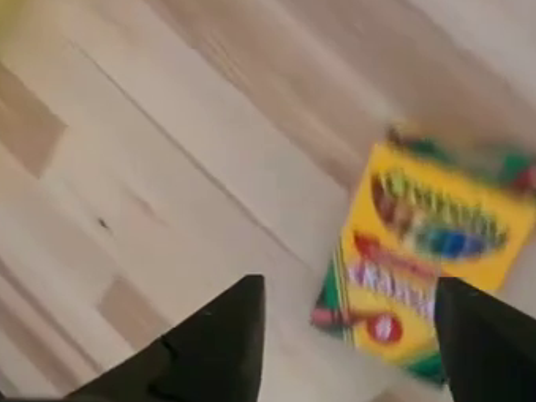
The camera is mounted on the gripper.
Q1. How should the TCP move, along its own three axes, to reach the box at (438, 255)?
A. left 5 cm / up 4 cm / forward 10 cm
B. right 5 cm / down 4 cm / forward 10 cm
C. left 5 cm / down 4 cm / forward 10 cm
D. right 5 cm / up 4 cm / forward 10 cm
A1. B

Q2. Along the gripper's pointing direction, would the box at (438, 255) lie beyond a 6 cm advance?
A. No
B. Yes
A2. B

